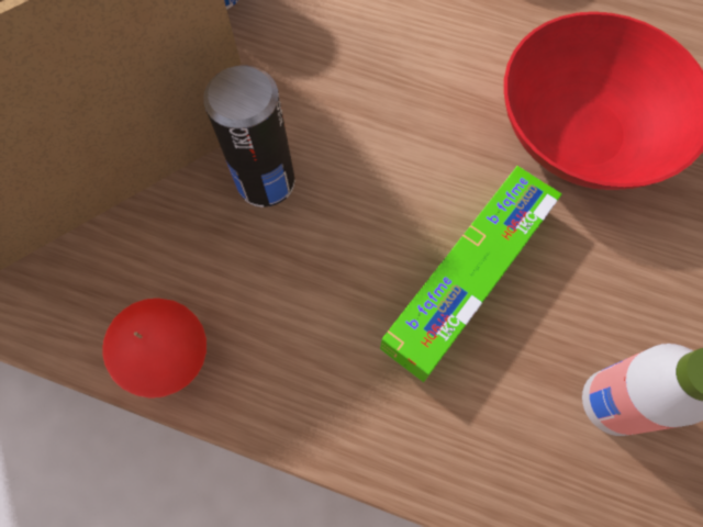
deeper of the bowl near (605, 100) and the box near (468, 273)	the bowl
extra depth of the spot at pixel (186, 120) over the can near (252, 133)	78 millimeters
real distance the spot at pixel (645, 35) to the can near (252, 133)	373 millimeters
